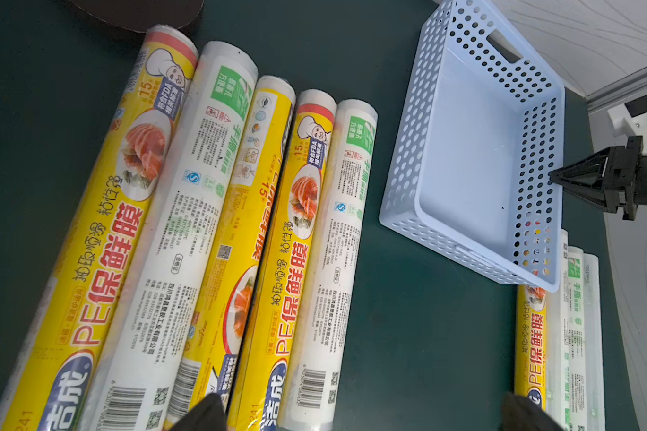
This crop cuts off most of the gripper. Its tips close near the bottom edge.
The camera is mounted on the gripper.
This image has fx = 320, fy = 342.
Input: How far sideways must you move the gripper to be aligned with the white roll at <125, 407>?
Output: left: 14.9 cm
Input: Along the gripper's pointing direction, would the white roll at <125, 407> lie beyond a 10 cm advance?
Output: no
Input: Camera-to-basket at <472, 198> range?
Output: about 46.8 cm
Input: You're trying to reach the basket. Move left or right?
Output: right
